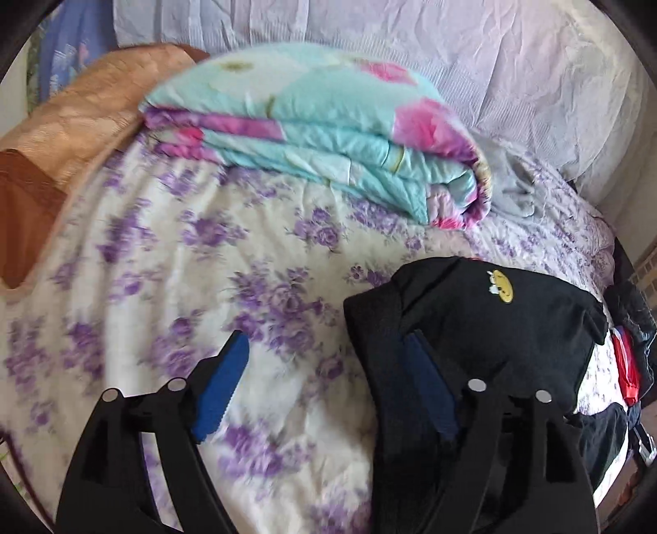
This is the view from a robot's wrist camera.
(1) Point (x=393, y=190) is how far from the camera? Reply in plain English.
Solution: It's 25.8 centimeters away.
(2) How far away from the viewer does the grey garment at (x=513, y=185) sit? Reply in plain English.
Solution: I'd say 38.1 centimeters.
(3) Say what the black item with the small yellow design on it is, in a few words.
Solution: a black garment
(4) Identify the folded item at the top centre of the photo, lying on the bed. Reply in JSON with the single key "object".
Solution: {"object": "folded blanket"}
(5) Find how much deeper the flowered bedspread at (x=205, y=267) is than point (x=141, y=378) in this image. Reply in plain English.
Solution: Estimated 5.9 centimeters.
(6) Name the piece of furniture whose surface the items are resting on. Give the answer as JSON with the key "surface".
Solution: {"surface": "bed"}
(7) The point at (x=485, y=337) — depth? Reply in plain English.
Solution: 17.9 centimeters, roughly.
